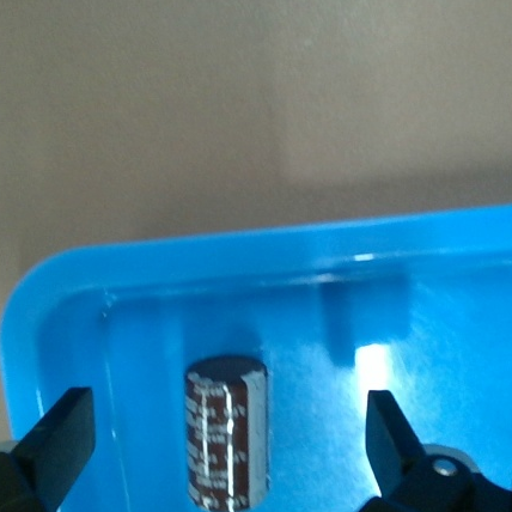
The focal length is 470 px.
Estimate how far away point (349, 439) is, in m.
0.180
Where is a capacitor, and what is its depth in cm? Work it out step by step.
Position in the image: (227, 434)
Edge pixels: (186, 435), (266, 434)
Size in the image = √((266 − 186)² + (435 − 434)²) = 80 px
Real size ≈ 2.7 cm
Distance = focal length × real size / size in the image = 470 × 2.7 / 80 = 15.9 cm
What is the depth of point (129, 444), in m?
0.186
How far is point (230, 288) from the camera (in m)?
0.175
